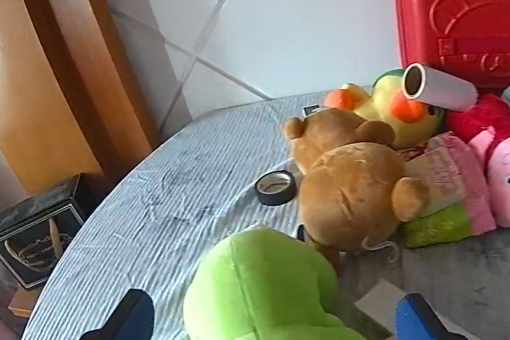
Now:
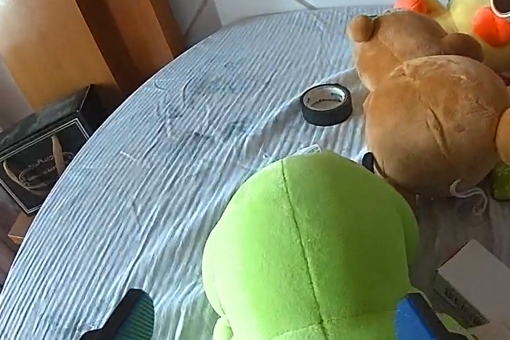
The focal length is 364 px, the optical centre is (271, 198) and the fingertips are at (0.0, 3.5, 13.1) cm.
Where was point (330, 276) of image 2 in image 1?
[261, 303]
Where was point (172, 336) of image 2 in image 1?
out of view
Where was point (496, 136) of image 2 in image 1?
[391, 201]
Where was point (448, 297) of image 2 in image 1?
[366, 322]
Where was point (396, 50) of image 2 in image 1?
[320, 143]
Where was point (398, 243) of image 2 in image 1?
[312, 284]
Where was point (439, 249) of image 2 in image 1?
[360, 289]
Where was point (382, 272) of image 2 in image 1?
[295, 300]
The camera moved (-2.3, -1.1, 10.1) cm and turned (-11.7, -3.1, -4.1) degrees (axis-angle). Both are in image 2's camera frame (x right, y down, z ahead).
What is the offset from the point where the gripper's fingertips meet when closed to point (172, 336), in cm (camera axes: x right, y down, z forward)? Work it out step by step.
Match in image 1: out of view, so can't triangulate
Estimated depth: about 25.3 cm
Right of the camera: about -7.4 cm
Down from the camera: about 10.4 cm
From the fingertips = (right, down, depth) - fingertips = (-7.4, 10.4, 25.3) - (0.0, 3.5, 13.1) = (-7.4, 6.9, 12.2) cm
Between the fingers? no
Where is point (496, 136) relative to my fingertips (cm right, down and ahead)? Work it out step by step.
Match in image 1: (391, 201)
Lens distortion: too large to triangulate
Estimated depth: about 20.4 cm
Right of the camera: about 14.8 cm
Down from the camera: about -4.0 cm
From the fingertips = (right, down, depth) - fingertips = (14.8, -4.0, 20.4) - (0.0, 3.5, 13.1) = (14.8, -7.5, 7.3) cm
Between the fingers? no
